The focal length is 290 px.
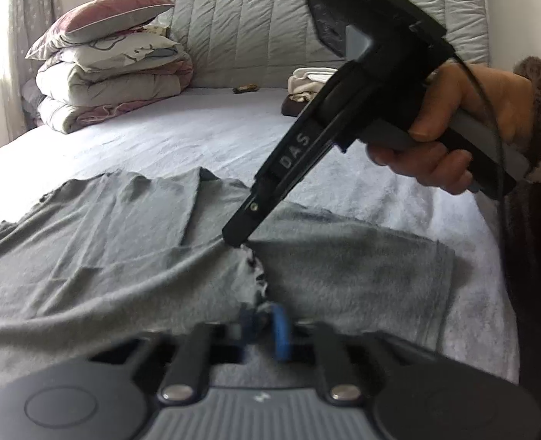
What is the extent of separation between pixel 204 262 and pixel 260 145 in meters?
0.294

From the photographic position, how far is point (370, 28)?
4.87 inches

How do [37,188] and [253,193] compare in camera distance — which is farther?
[37,188]

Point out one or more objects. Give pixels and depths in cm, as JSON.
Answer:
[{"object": "quilted headboard", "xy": [249, 28], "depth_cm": 87.8}, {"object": "garment", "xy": [111, 247], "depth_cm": 22.5}]

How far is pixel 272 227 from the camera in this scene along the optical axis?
0.238 metres

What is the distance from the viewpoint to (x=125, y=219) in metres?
0.264

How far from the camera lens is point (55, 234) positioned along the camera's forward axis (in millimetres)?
252

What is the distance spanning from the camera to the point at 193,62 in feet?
3.466

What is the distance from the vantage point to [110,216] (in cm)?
27.1

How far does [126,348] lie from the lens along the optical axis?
0.248ft

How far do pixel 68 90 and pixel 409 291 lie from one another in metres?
0.996

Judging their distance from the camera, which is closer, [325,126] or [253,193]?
[325,126]

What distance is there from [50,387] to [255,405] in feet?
0.173

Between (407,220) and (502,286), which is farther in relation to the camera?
(407,220)

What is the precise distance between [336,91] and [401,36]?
0.052m

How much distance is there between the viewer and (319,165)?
1.219 feet

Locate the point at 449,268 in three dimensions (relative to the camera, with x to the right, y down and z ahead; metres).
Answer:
(0.143, 0.035, 0.194)

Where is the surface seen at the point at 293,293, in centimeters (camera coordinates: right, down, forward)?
(1.5, 4.7, 17.9)
